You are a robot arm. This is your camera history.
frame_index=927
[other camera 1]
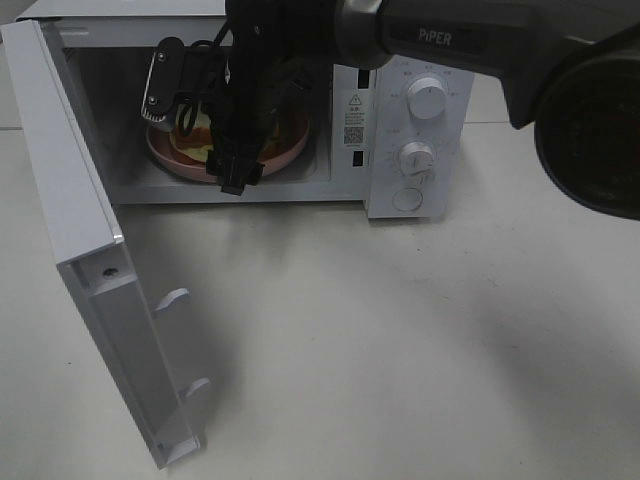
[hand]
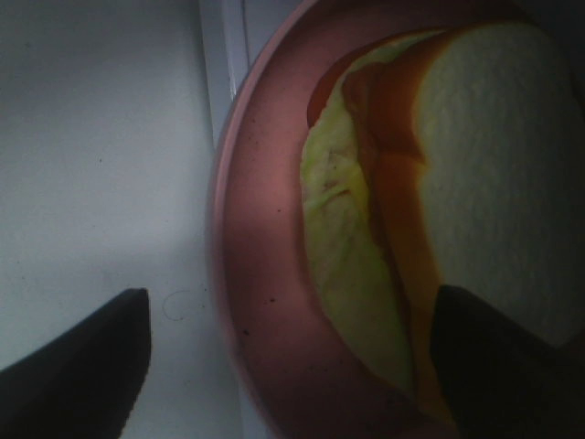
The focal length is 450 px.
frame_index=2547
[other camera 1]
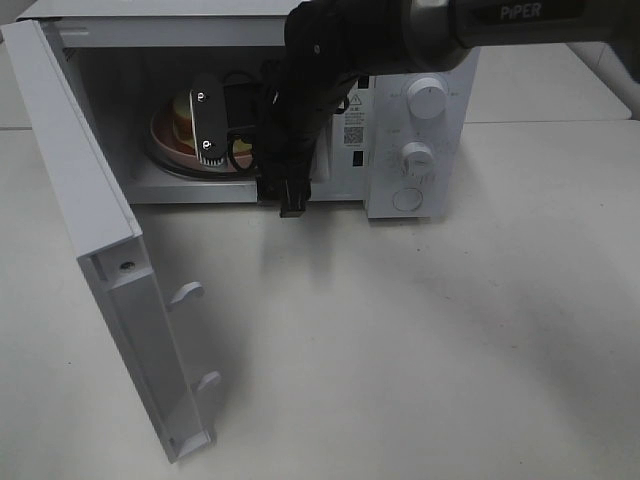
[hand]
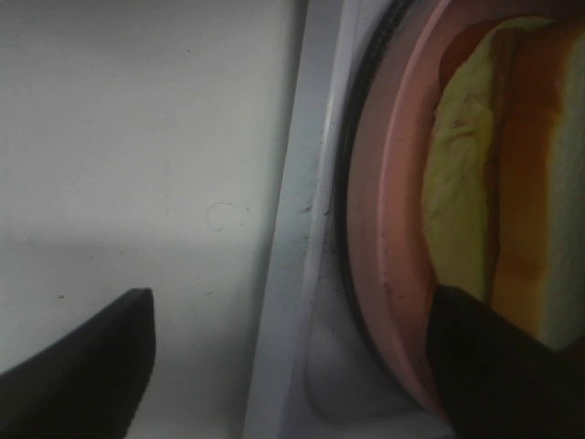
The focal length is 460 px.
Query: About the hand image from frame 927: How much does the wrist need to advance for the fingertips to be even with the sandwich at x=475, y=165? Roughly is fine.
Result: The sandwich at x=475, y=165: 5 centimetres.
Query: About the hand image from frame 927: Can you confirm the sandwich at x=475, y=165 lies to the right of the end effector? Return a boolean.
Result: True
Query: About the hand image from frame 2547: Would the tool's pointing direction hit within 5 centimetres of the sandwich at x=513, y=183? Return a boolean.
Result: False
